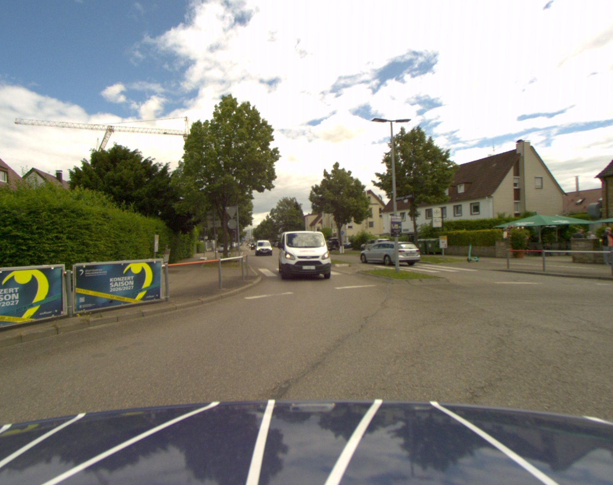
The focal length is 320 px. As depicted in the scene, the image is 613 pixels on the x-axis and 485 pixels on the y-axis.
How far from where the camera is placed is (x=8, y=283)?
182 inches

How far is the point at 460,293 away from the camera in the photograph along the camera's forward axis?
989 centimetres

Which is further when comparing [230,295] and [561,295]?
[561,295]

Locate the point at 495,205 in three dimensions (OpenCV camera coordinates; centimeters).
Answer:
(2050, -407, 3758)

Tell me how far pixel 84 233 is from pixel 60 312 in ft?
14.6

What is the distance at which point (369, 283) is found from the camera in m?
12.2

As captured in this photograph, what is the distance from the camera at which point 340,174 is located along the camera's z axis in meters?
39.6

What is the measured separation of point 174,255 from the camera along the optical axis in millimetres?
20717

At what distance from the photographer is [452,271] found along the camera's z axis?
17.1 metres

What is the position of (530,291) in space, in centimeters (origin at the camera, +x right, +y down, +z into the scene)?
(688, 151, 1074)

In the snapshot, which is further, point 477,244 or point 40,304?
point 477,244

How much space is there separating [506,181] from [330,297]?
36.8 meters

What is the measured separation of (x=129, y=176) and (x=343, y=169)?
2841 centimetres

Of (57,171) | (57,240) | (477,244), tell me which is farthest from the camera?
(57,171)

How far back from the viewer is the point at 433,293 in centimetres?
973

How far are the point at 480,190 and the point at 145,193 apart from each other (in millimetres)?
37173

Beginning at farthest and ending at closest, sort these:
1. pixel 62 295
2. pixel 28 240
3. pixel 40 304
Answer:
pixel 28 240
pixel 62 295
pixel 40 304

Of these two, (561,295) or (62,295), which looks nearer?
(62,295)

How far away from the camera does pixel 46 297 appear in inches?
201

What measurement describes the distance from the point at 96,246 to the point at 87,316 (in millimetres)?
4447

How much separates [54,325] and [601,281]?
55.7 feet

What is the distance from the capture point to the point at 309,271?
12.4m

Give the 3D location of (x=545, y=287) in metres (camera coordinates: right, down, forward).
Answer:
(7.97, 1.51, 11.74)
